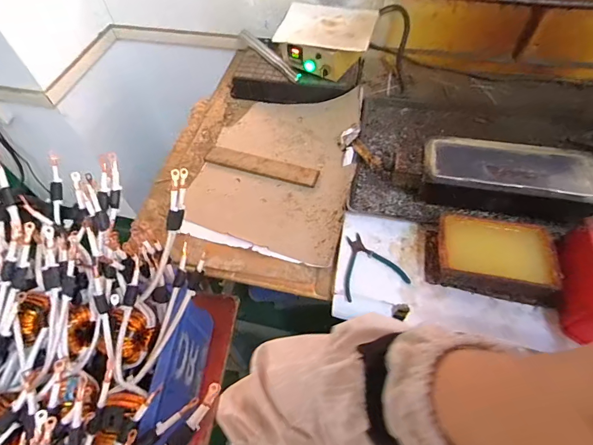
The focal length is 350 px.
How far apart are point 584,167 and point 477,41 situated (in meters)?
0.529

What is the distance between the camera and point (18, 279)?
526 millimetres

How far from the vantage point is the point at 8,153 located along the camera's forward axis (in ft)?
4.617

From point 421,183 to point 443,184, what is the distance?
1.77 inches

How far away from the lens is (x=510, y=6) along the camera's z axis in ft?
3.124

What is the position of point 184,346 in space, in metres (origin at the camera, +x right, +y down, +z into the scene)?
(-0.201, 0.223, 0.636)

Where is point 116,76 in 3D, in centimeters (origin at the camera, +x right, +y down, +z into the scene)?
(-73.0, -59.2, 144.5)

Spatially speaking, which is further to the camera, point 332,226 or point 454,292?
point 332,226

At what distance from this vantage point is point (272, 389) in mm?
225

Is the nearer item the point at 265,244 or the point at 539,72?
the point at 265,244

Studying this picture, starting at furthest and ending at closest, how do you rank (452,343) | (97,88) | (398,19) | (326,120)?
(97,88), (398,19), (326,120), (452,343)

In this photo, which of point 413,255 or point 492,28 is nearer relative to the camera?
point 413,255

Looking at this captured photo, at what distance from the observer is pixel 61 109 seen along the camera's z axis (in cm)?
115.0

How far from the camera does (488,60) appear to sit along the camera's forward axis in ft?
3.521

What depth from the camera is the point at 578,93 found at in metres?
1.020

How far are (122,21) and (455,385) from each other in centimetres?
155.3

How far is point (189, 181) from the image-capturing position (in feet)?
2.922

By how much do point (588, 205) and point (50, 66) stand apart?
1472 millimetres

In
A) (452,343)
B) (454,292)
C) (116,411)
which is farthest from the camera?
(454,292)

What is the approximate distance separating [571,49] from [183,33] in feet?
4.450

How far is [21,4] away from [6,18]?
7.3cm

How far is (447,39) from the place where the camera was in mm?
1045

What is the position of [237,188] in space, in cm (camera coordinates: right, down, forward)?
(-14.7, -8.3, 87.9)
